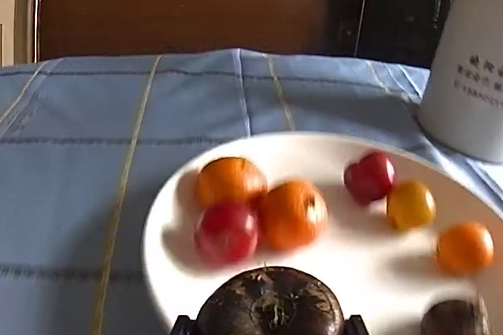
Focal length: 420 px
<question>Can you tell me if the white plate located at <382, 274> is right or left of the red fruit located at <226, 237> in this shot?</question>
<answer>right</answer>
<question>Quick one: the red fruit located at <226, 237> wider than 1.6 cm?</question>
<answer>Yes</answer>
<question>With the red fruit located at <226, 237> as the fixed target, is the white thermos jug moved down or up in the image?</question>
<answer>down</answer>
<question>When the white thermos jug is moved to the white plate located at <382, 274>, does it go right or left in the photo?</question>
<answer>left</answer>
